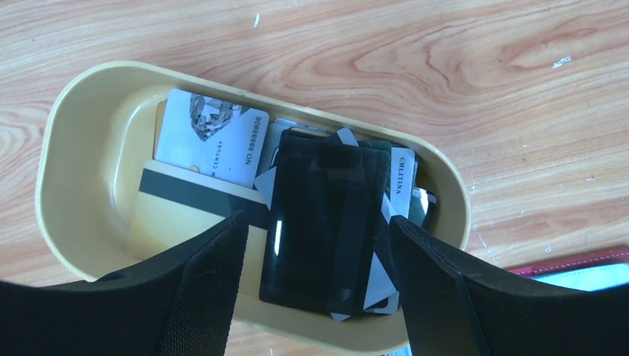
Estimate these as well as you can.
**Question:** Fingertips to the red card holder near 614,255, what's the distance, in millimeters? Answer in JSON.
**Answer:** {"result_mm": 163}

